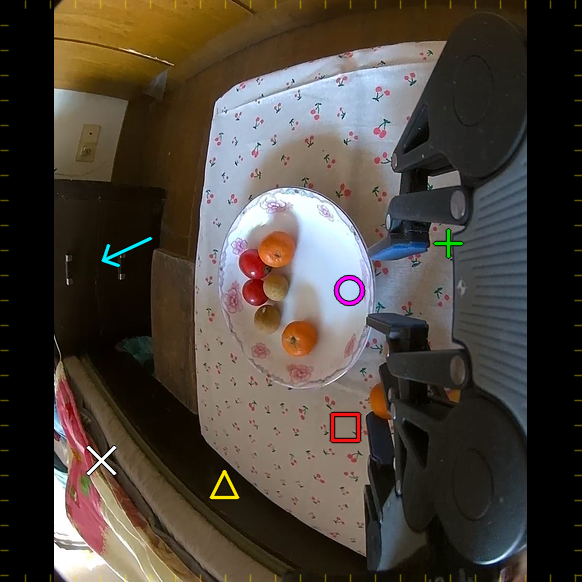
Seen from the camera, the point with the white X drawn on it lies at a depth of 16.0 in.
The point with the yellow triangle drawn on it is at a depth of 16.0 in.
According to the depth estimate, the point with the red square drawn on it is 10.4 in from the camera.
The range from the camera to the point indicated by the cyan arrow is 30.7 in.
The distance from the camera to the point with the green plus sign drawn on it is 7.4 in.
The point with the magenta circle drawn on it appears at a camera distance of 9.5 in.
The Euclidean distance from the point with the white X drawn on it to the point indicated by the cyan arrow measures 24.5 in.
